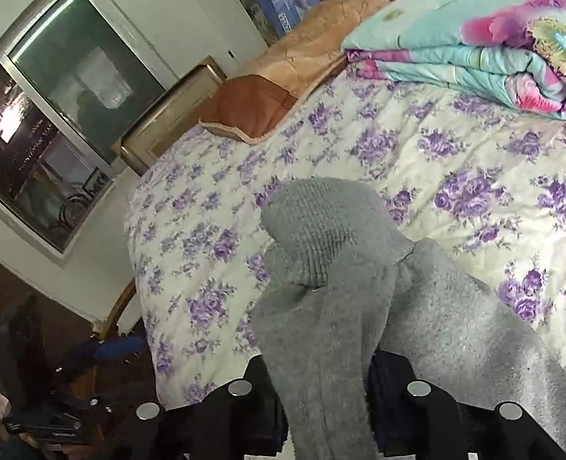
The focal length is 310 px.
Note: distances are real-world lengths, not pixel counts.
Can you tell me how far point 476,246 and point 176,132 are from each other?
151.3cm

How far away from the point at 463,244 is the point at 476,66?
0.822 ft

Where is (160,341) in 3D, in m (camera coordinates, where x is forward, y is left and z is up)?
(0.377, 0.172, -0.147)

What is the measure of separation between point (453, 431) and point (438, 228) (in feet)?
0.746

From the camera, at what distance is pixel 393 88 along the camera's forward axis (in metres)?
0.437

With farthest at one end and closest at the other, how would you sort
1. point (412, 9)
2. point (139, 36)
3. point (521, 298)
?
point (139, 36), point (412, 9), point (521, 298)

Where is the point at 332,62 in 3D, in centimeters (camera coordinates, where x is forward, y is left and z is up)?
(57.2, -9.1, 35.6)

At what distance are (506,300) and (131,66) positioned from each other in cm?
180.3

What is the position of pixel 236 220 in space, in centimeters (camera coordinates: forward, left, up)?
(43.8, 6.6, 1.5)

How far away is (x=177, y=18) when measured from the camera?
1211mm

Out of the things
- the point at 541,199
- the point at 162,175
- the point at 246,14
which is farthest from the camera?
the point at 246,14

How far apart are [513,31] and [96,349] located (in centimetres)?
56.6

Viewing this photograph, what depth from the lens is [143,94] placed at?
4.803ft

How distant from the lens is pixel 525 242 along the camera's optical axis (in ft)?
0.622

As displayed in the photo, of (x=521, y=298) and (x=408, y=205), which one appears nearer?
(x=521, y=298)

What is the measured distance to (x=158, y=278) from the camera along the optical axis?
1.550 feet

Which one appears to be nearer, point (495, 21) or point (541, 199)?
point (541, 199)

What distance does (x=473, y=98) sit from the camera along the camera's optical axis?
1.055 ft

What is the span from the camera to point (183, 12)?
1207 mm

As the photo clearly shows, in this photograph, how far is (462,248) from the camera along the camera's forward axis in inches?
8.82

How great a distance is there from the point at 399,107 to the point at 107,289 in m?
1.921

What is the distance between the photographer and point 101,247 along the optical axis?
160.7cm

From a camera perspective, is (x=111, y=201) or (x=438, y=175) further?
(x=111, y=201)
